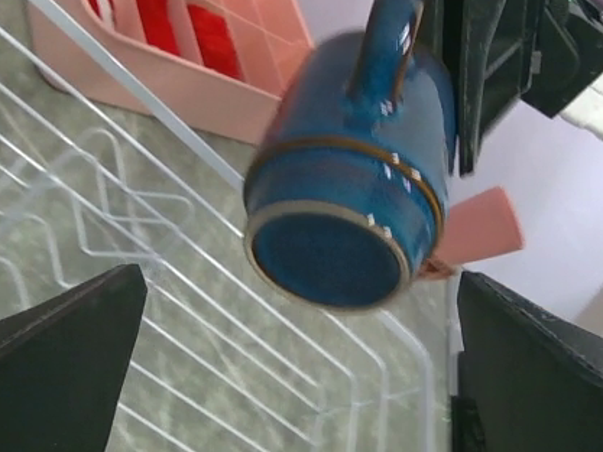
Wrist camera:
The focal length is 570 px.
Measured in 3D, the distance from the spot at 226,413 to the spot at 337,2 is 513 mm.
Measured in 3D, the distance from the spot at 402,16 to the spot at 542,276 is 862 mm.
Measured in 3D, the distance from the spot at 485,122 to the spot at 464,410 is 556 mm.
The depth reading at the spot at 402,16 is 153 mm.
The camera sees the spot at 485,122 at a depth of 217 mm.
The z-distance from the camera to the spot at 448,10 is 206 mm.
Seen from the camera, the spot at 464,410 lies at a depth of 688 mm.
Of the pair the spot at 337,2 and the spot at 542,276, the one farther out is the spot at 542,276.
